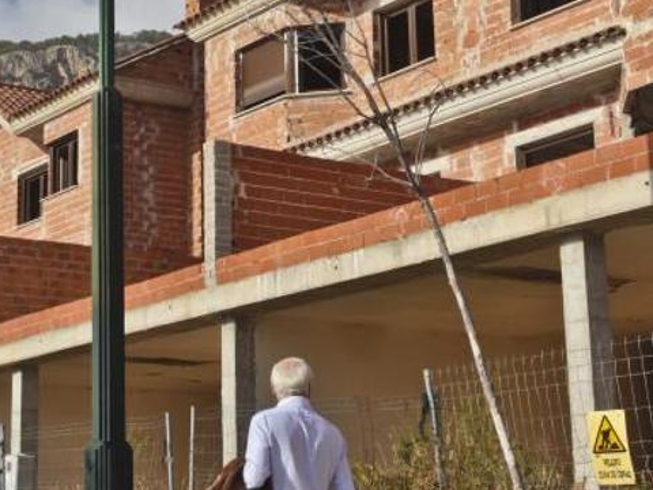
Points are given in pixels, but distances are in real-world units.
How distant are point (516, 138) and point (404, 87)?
262 centimetres

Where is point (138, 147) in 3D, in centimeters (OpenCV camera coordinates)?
(-321, -166, 2498)

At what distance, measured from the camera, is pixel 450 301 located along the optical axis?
15.2 metres

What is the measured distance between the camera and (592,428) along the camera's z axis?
923cm

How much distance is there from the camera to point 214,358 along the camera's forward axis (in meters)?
18.7

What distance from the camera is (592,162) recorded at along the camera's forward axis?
37.5ft

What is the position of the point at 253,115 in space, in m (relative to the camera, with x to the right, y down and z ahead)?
(-1.16, -2.08, 23.45)

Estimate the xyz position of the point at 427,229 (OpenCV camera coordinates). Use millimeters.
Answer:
(863, -133, 12507)

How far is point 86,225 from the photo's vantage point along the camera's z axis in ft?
82.8

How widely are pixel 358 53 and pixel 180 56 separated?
5471 millimetres

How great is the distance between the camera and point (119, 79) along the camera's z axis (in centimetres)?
2465

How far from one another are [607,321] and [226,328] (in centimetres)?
465

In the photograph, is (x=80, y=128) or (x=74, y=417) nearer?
(x=74, y=417)

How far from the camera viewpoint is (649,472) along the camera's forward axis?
995 cm

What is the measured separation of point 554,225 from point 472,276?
2336 mm

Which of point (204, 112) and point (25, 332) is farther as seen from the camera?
point (204, 112)

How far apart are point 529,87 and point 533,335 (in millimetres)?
3162

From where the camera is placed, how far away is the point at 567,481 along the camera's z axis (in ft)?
37.0

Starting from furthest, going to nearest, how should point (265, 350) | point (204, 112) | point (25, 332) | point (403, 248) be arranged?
point (204, 112)
point (25, 332)
point (265, 350)
point (403, 248)

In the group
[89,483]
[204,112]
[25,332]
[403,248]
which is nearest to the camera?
[89,483]

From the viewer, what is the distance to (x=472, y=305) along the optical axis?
15.5 meters

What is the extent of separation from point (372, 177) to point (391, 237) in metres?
2.52

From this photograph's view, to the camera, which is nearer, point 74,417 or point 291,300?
point 291,300
